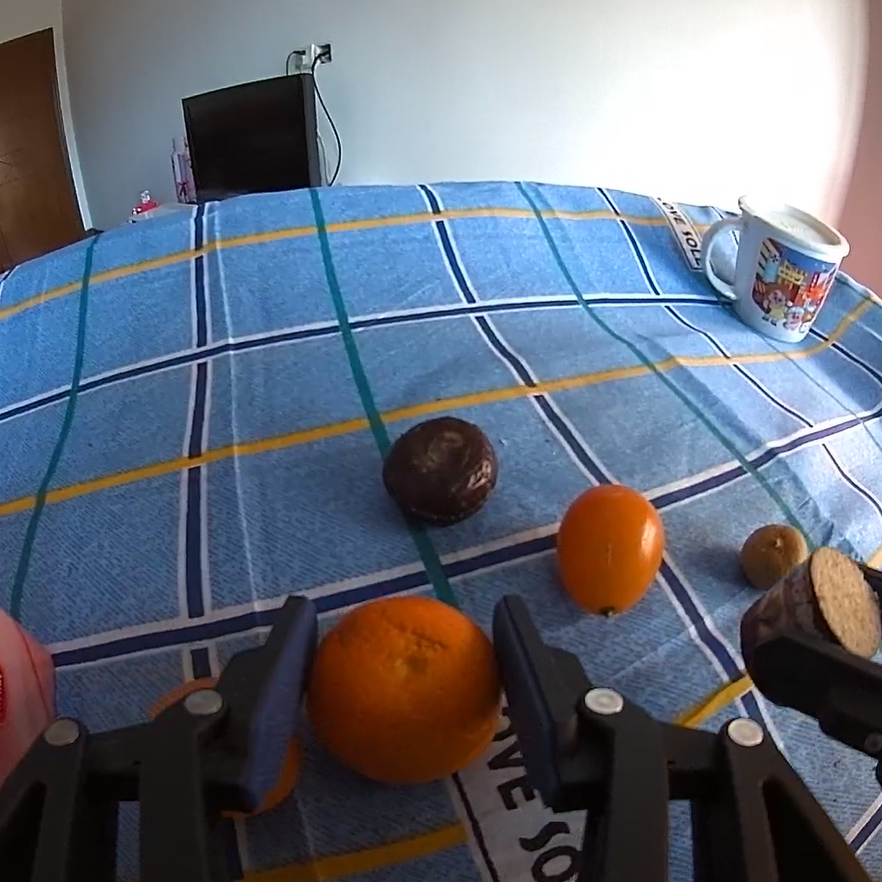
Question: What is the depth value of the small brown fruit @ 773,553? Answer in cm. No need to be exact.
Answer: 14 cm

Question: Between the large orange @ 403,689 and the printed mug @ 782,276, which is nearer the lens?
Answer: The large orange

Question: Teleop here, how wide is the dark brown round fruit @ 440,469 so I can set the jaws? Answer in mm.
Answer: 39 mm

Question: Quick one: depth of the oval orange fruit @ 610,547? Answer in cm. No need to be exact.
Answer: 13 cm

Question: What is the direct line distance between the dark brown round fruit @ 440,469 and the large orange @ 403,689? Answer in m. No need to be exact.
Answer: 0.08 m

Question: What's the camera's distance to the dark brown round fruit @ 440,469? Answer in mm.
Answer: 161 mm

